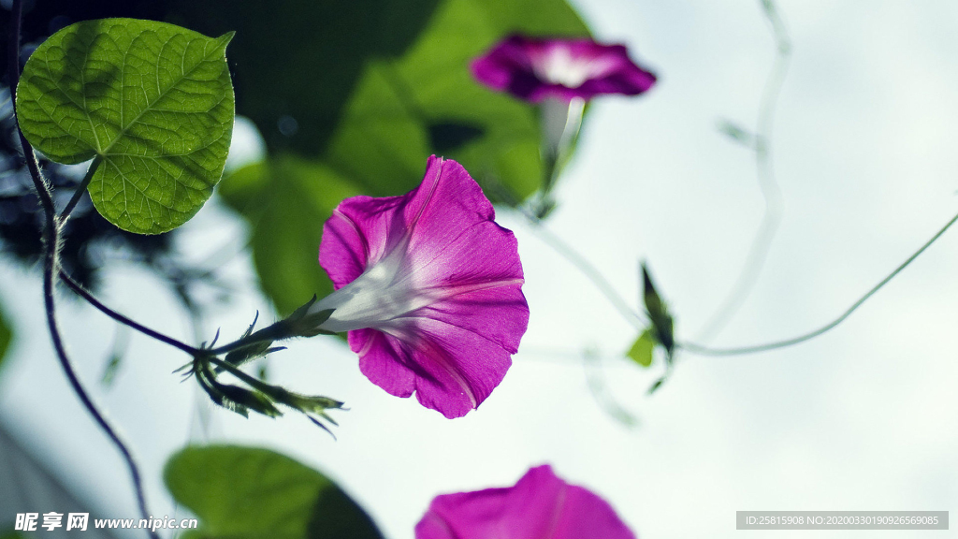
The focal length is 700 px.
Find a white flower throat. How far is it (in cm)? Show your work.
Position in the image: (376, 296)
Endpoints: (320, 326), (414, 279)
Size in the image = √((414 − 320)² + (326 − 279)²) = 105 px
Real size ≈ 2.8 cm
Distance = focal length × real size / size in the image = 700 × 2.8 / 105 = 18.7 cm
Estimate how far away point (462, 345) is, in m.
0.180
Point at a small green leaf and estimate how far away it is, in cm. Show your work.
Position in the image: (133, 114)
Endpoints: (47, 39), (211, 187)
Size in the image = √((211 − 47)² + (187 − 39)²) = 221 px
Real size ≈ 4.8 cm
Distance = focal length × real size / size in the image = 700 × 4.8 / 221 = 15.2 cm
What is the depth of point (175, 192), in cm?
15.9
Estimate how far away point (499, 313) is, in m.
0.177
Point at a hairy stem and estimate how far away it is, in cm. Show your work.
Position in the image: (124, 318)
Endpoints: (60, 276), (195, 354)
Size in the image = √((195 − 60)² + (354 − 276)²) = 156 px
Real size ≈ 3.2 cm
Distance = focal length × real size / size in the image = 700 × 3.2 / 156 = 14.4 cm
